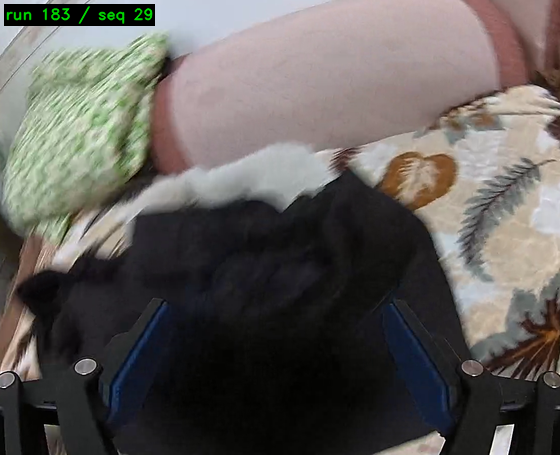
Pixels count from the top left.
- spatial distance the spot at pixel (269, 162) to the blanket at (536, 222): 36 centimetres
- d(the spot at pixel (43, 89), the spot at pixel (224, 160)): 65 centimetres
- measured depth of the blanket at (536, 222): 29 centimetres
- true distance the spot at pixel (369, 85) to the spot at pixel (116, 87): 49 centimetres
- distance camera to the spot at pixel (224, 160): 58 centimetres
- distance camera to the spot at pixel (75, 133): 50 centimetres
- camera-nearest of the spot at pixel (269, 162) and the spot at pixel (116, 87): the spot at pixel (269, 162)
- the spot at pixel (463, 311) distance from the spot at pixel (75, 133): 68 centimetres
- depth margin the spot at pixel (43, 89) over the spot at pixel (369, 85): 17 centimetres
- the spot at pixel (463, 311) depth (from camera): 27 centimetres
